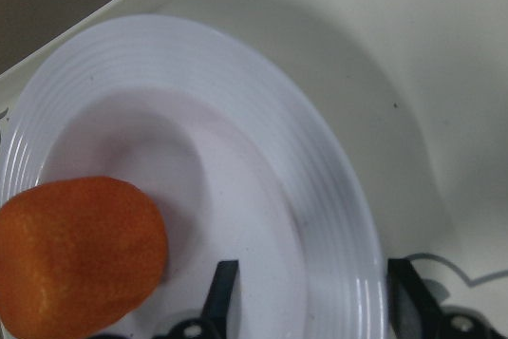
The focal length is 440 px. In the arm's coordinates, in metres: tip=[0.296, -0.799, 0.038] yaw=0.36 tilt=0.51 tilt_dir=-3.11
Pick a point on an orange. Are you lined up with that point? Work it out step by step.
Orange: at (76, 248)
Where the gripper would land: (312, 283)
Gap right in the image ≈ -0.085 m
Gap up in the image ≈ 0.012 m
Image right, in the arm's axes = (cos(yaw), sin(yaw)) = (cos(0.36), sin(0.36)) = (0.936, 0.352)
Image up, in the arm's axes = (-sin(yaw), cos(yaw)) = (-0.352, 0.936)
Move = gap right × image right + gap up × image up = -0.085 × (0.936, 0.352) + 0.012 × (-0.352, 0.936) = (-0.084, -0.019) m
New position = tip + move = (0.296, -0.799) + (-0.084, -0.019) = (0.212, -0.818) m
Distance to move = √((-0.084)² + (-0.019)²) = 0.086 m
Lined up (within 0.02 m)? 0.086 ≥ 0.02, so no
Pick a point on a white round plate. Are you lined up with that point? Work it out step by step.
White round plate: at (159, 103)
Where the gripper would land: (312, 283)
Gap right in the image ≈ -0.068 m
Gap up in the image ≈ 0.071 m
Image right, in the arm's axes = (cos(yaw), sin(yaw)) = (cos(0.36), sin(0.36)) = (0.936, 0.352)
Image up, in the arm's axes = (-sin(yaw), cos(yaw)) = (-0.352, 0.936)
Move = gap right × image right + gap up × image up = -0.068 × (0.936, 0.352) + 0.071 × (-0.352, 0.936) = (-0.089, 0.043) m
New position = tip + move = (0.296, -0.799) + (-0.089, 0.043) = (0.207, -0.756) m
Distance to move = √((-0.089)² + 0.043²) = 0.099 m
Lined up (within 0.02 m)? 0.099 ≥ 0.02, so no
